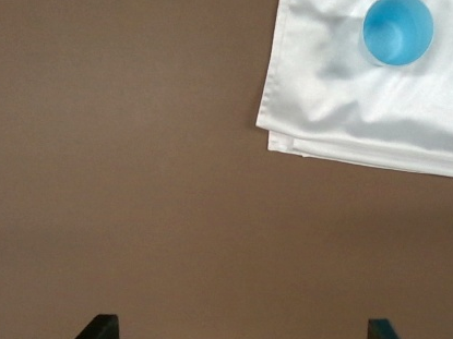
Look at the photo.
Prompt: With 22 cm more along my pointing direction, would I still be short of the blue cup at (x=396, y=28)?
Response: Yes.

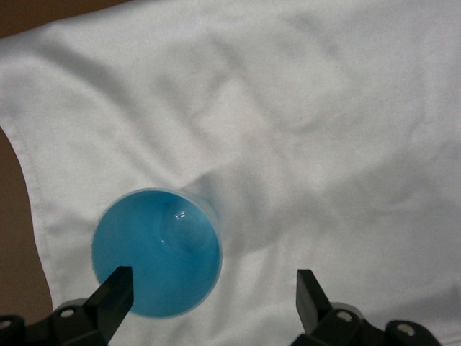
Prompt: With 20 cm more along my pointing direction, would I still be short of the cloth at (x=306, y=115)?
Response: No.

